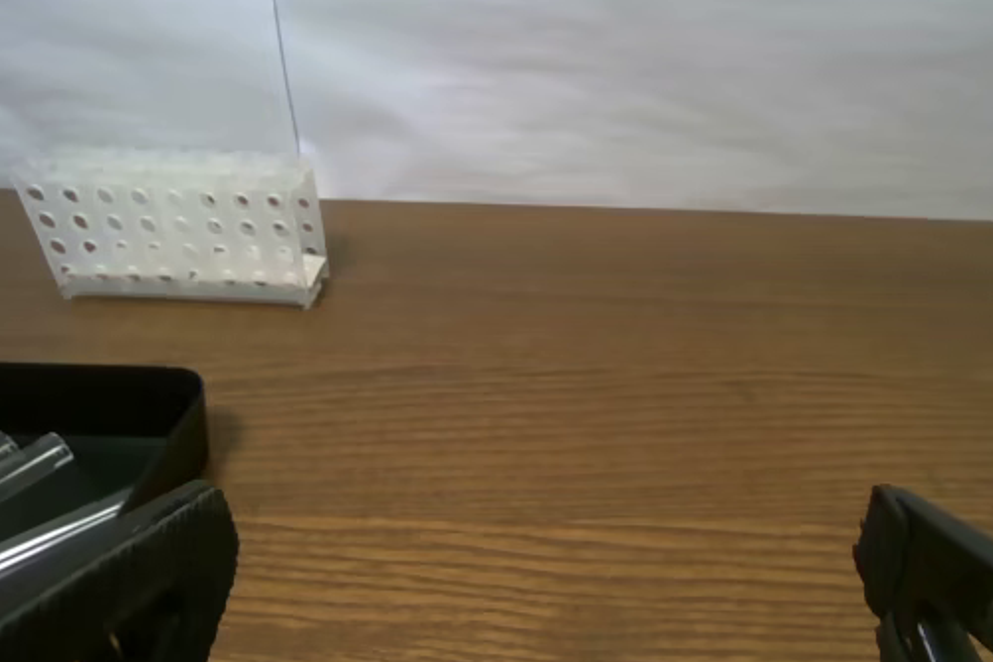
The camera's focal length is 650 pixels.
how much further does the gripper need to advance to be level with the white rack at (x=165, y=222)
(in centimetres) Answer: 31.1 centimetres
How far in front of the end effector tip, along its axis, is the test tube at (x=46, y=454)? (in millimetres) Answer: 147 millimetres
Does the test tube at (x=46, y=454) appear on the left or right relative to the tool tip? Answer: Left
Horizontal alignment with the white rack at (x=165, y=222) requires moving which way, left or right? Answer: Left
